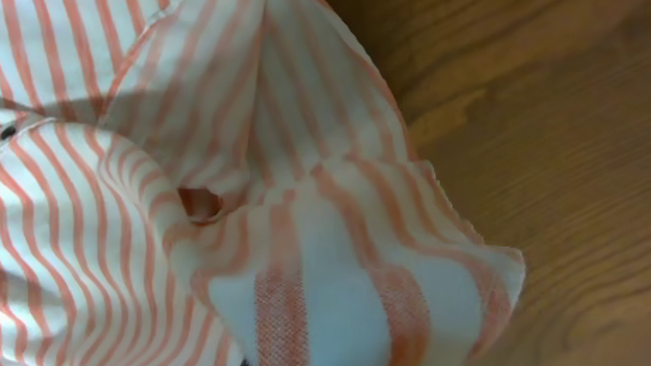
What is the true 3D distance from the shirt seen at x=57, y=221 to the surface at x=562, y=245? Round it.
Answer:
36 centimetres.
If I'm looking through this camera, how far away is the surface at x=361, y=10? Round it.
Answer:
33 centimetres.
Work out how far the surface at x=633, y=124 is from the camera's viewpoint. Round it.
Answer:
34 centimetres.
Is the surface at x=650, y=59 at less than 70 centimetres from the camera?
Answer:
Yes.
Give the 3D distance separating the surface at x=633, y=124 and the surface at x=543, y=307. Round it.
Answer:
15 centimetres.
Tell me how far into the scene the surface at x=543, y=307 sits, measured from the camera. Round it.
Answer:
33 centimetres.
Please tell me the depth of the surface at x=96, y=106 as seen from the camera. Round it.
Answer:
32 centimetres.
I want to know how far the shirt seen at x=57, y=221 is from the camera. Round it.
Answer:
32 centimetres.
